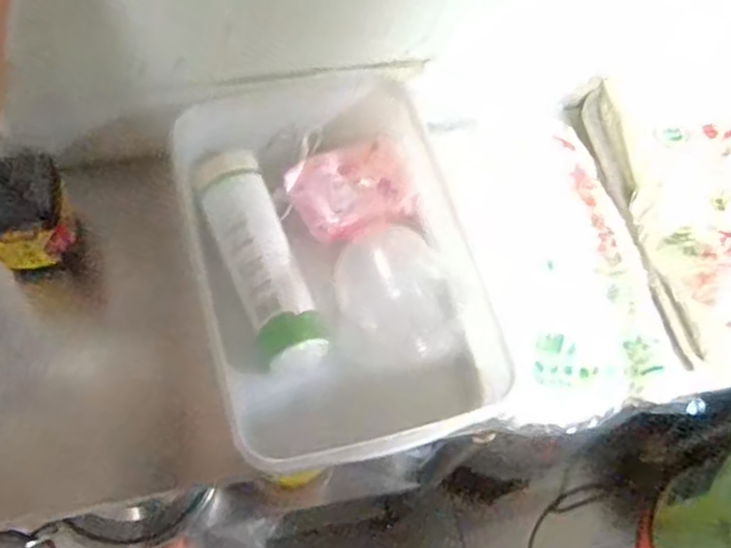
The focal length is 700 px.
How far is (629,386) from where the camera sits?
2.329ft

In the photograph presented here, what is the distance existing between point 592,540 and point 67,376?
1.024 meters

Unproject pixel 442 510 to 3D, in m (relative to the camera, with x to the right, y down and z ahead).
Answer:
(0.149, 0.462, 1.382)

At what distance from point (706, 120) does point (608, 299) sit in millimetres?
255

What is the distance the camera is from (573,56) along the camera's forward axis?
32.18 inches

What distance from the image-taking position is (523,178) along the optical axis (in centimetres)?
80.2

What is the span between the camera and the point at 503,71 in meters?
0.808

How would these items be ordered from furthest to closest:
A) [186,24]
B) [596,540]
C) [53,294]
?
[596,540] > [53,294] > [186,24]

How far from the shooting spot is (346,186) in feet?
2.492

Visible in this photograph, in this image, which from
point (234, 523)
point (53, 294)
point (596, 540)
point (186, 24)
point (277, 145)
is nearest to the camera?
point (186, 24)

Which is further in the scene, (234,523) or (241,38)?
(234,523)

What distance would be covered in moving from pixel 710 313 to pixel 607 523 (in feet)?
2.590

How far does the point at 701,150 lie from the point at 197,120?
554 millimetres

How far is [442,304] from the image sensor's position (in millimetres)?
745

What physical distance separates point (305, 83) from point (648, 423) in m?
0.975

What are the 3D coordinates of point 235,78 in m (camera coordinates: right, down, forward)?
(-0.134, -0.200, 0.715)

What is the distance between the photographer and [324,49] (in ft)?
2.386

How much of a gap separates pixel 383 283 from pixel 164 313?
1.452 ft

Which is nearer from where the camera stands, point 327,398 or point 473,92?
point 327,398

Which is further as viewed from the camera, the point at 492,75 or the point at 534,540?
the point at 534,540

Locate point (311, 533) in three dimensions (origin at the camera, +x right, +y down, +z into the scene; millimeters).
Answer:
(-103, 492, 1330)

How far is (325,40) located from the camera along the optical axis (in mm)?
718

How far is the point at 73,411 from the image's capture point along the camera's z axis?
982 mm
